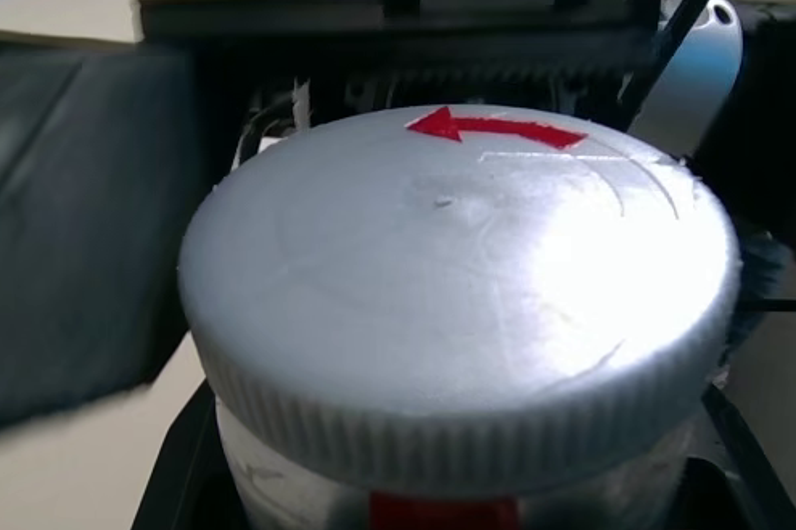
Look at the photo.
Operator: Am I right that the round grey cap at pixel (460, 299) is wider than 4 cm?
a) No
b) Yes
Robot: b) Yes
Operator: What's the depth to the round grey cap at pixel (460, 299)?
a) 6 cm
b) 12 cm
Robot: a) 6 cm
